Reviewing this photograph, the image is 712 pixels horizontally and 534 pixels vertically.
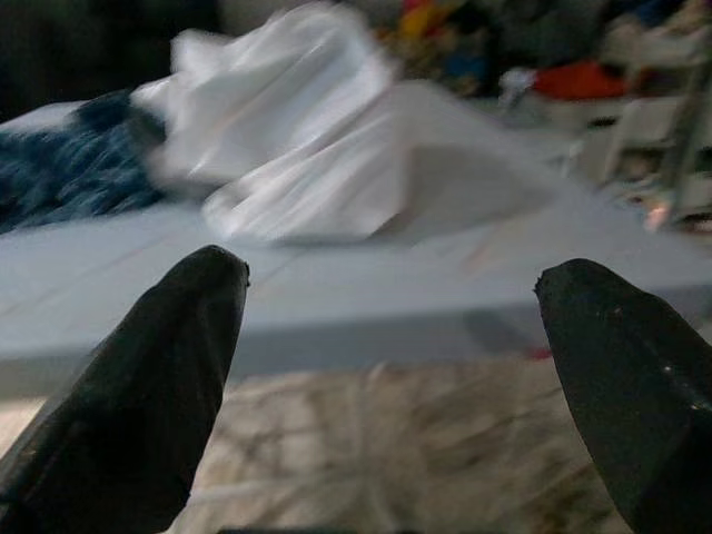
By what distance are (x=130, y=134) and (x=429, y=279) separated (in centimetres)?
30.8

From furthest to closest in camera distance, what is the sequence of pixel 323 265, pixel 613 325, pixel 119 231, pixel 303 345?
pixel 119 231
pixel 323 265
pixel 303 345
pixel 613 325

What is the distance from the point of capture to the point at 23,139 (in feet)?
1.333

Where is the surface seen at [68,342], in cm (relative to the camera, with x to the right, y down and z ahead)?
(-16.3, 4.4, 25.8)

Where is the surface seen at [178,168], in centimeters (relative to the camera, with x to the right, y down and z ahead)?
(-14.3, -7.8, 36.9)

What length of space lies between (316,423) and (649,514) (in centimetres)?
105.5

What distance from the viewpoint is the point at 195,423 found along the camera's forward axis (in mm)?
74

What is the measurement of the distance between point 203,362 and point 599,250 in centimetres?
33.3

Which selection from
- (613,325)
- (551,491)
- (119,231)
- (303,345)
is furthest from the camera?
(551,491)

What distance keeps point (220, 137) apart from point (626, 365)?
34.3cm

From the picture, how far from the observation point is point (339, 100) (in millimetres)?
344

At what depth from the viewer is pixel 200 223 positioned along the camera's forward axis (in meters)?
0.376

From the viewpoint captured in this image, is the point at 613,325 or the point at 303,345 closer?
the point at 613,325

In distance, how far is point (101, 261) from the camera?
0.330 m

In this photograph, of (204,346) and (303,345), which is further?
(303,345)

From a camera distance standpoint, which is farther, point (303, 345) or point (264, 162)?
point (264, 162)

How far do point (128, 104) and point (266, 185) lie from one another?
20.7 cm

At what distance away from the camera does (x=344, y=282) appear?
302mm

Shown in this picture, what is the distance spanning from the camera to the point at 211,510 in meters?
0.889

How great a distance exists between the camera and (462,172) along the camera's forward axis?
0.473 metres

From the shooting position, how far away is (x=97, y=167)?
40.1 cm

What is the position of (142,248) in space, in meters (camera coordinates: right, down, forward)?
(-0.160, -0.012, 0.343)

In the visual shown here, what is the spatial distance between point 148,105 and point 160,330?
42.3cm
